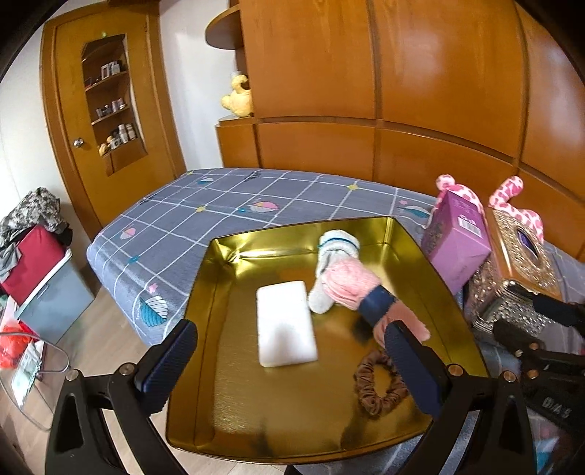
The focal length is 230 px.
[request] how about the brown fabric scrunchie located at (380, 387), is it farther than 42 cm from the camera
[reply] Nope
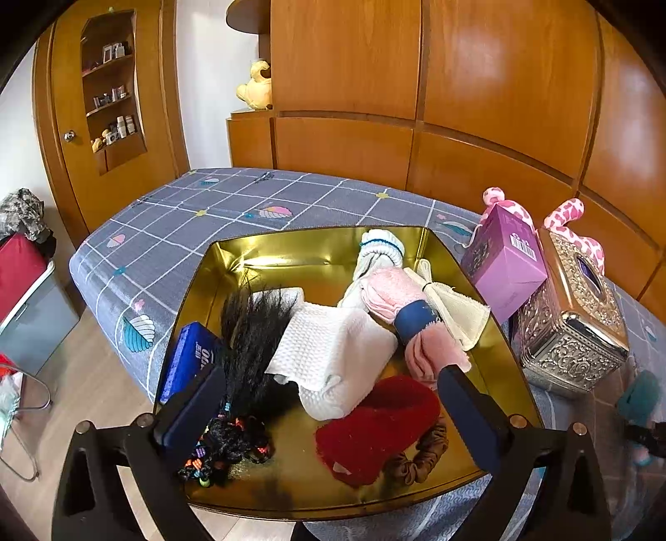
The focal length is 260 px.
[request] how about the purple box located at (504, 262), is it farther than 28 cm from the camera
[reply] Nope
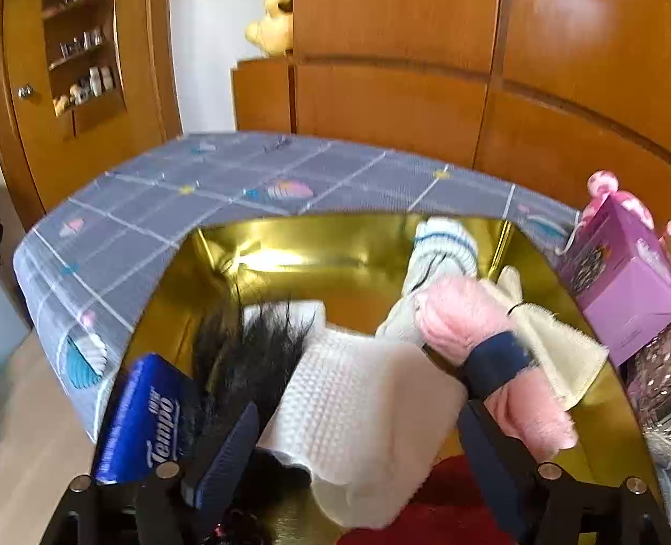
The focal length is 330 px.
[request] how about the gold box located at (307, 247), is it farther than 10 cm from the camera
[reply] Yep
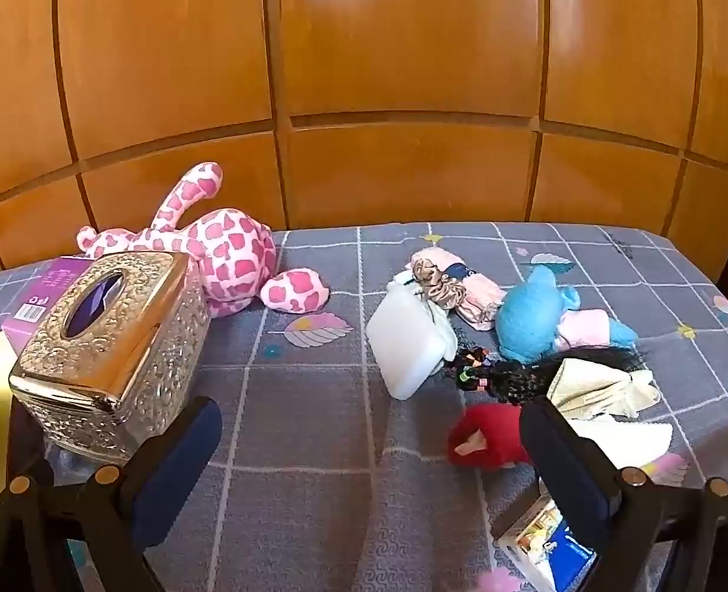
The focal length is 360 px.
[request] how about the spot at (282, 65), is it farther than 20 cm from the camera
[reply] Yep
